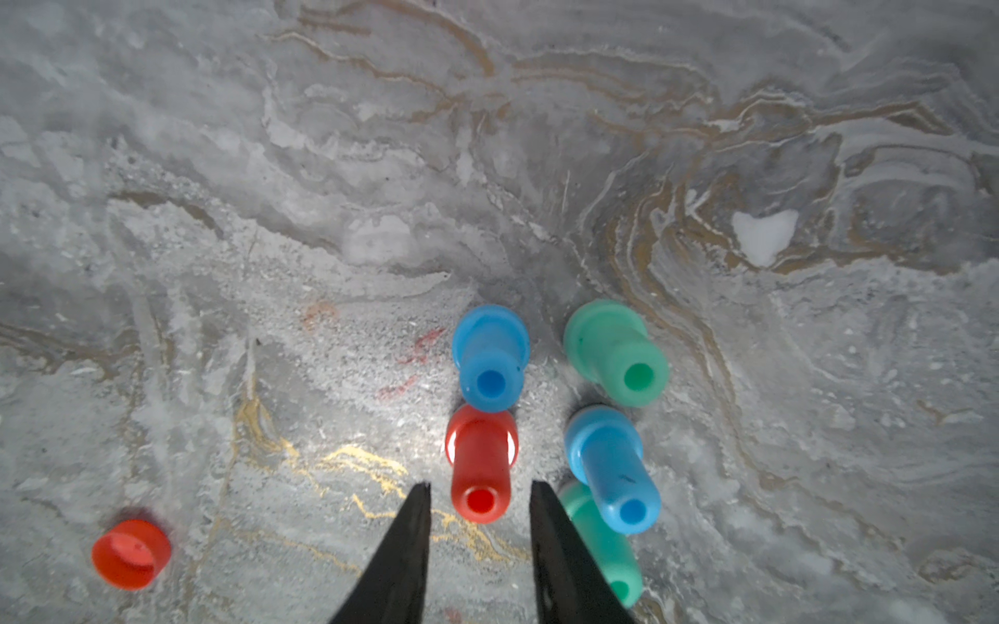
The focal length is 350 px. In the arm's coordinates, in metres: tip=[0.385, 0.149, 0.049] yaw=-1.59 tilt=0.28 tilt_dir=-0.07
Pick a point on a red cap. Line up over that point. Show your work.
Red cap: pixel (130, 555)
Going straight down, the gripper lands at: (486, 493)
Gap right in the picture ≈ -0.146 m
Gap up in the picture ≈ -0.055 m
Picture right, in the arm's axes = (cos(yaw), sin(yaw)) = (cos(-1.59), sin(-1.59)) = (-0.019, -1.000)
Picture up, in the arm's axes = (-sin(yaw), cos(yaw)) = (1.000, -0.019)
Move = gap right × picture right + gap up × picture up = -0.146 × (-0.019, -1.000) + (-0.055) × (1.000, -0.019) = (-0.052, 0.147) m
New position = tip + move = (0.385, 0.149) + (-0.052, 0.147) = (0.333, 0.296) m
Length of the move = √((-0.052)² + 0.147²) = 0.156 m
Lined up to begin with (within 0.02 m)? 0.156 ≥ 0.02, so no
